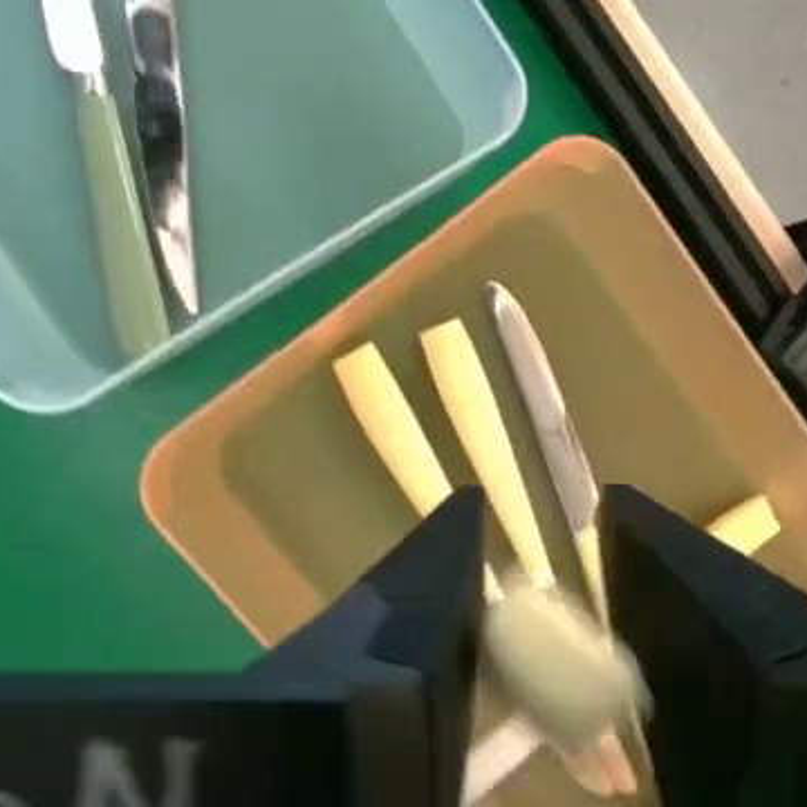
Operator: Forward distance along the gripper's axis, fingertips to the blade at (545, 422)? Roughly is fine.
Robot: 18 cm.
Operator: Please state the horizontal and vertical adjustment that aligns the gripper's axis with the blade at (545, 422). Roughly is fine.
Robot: 1 cm right and 6 cm down.
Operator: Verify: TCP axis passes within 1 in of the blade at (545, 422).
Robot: No.
